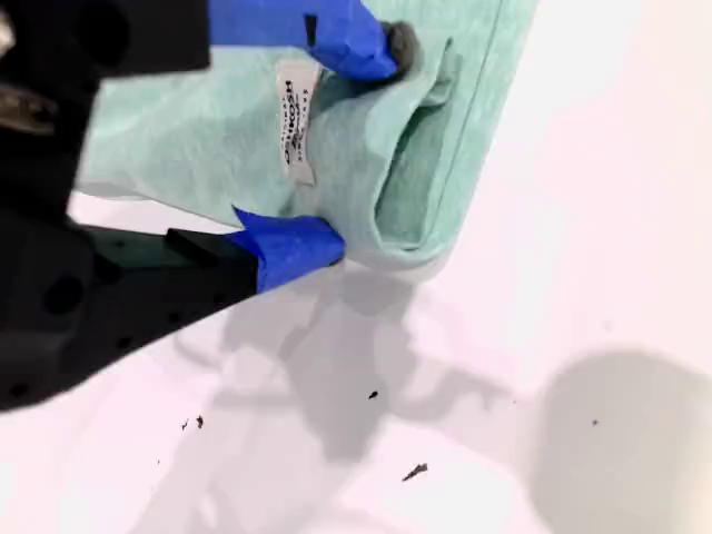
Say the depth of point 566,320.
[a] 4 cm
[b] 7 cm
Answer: b
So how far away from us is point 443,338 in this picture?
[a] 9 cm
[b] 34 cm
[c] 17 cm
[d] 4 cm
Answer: a
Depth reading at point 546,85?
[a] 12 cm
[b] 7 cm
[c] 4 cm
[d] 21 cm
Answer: b
